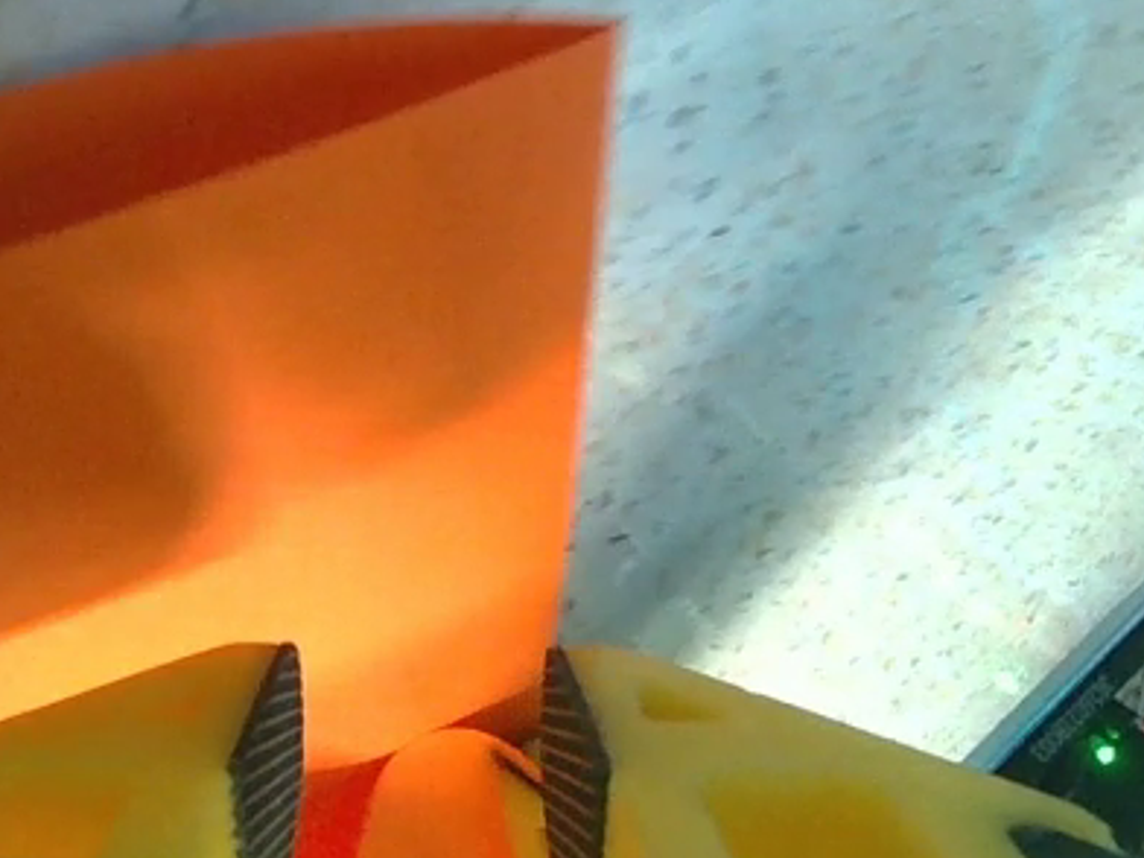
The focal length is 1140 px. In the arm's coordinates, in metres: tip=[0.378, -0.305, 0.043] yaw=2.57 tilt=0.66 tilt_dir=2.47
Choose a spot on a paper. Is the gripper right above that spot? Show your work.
Paper: pixel (205, 375)
Going straight down, the gripper lands at: (257, 523)
Error right in the picture ≈ -0.004 m
Error up in the picture ≈ 0.020 m
Picture right, in the arm's axes = (cos(yaw), sin(yaw)) = (cos(2.57), sin(2.57)) = (-0.841, 0.541)
Picture up, in the arm's axes = (-sin(yaw), cos(yaw)) = (-0.541, -0.841)
Move = error right · picture right + error up · picture up = -0.004 · (-0.841, 0.541) + 0.020 · (-0.541, -0.841) = (-0.007, -0.019) m
Goal = tip + move = (0.378, -0.305) + (-0.007, -0.019) = (0.371, -0.324) m
Distance to move = √((-0.007)² + (-0.019)²) = 0.02025 m
Lined up (within 0.02 m)? 0.02025 ≥ 0.02, so no
